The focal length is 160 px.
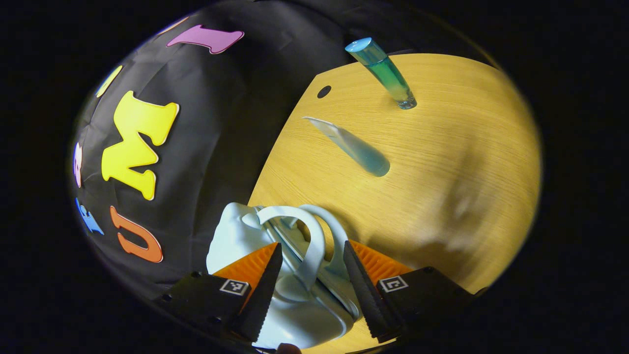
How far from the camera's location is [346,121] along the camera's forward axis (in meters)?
0.290

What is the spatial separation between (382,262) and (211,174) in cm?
49.6

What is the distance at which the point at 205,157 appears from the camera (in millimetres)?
386

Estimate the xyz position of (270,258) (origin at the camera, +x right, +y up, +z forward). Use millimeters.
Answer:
(-34, -71, 108)

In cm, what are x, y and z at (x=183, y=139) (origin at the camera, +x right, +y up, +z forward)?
(-37.4, 13.4, 32.5)

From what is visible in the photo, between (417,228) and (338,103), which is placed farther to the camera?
(338,103)

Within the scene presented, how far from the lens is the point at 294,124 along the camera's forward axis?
446 millimetres

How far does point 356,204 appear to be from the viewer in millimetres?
220

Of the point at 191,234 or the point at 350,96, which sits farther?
the point at 191,234

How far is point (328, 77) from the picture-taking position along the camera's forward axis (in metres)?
0.412

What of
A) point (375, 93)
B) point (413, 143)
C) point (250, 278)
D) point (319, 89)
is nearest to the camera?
point (250, 278)

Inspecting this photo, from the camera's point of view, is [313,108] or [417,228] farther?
[313,108]

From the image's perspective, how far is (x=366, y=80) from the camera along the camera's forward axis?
282 millimetres

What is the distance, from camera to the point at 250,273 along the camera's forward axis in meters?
0.085

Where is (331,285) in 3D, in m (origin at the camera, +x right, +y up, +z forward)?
(0.019, -0.121, 0.125)

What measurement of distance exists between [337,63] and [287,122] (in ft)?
1.210

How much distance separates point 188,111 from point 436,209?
1.915 feet

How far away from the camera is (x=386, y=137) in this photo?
21.4cm

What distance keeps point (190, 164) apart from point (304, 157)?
0.346 meters

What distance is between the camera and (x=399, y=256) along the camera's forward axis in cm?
14.7

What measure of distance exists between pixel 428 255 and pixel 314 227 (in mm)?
141

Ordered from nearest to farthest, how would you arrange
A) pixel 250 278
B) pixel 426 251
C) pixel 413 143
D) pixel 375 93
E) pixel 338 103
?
pixel 250 278
pixel 426 251
pixel 413 143
pixel 375 93
pixel 338 103

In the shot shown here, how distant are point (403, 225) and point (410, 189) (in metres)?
0.051
